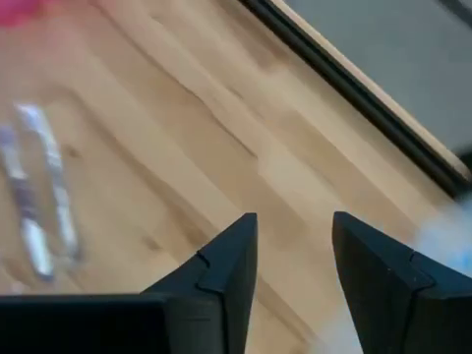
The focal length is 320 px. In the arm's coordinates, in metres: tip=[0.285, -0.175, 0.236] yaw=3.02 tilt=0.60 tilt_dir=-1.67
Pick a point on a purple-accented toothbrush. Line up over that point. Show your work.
Purple-accented toothbrush: at (33, 235)
Where the gripper would land: (284, 244)
Offset right in the image ≈ -0.271 m
Offset up in the image ≈ 0.006 m
Image right, in the arm's axes = (cos(yaw), sin(yaw)) = (cos(3.02), sin(3.02)) = (-0.993, 0.121)
Image up, in the arm's axes = (-sin(yaw), cos(yaw)) = (-0.121, -0.993)
Move = offset right × image right + offset up × image up = -0.271 × (-0.993, 0.121) + 0.006 × (-0.121, -0.993) = (0.268, -0.039) m
Goal = tip + move = (0.285, -0.175) + (0.268, -0.039) = (0.553, -0.214) m
Distance to move = √(0.268² + (-0.039)²) = 0.271 m
Already lined up (within 0.02 m)? 0.271 ≥ 0.02, so no
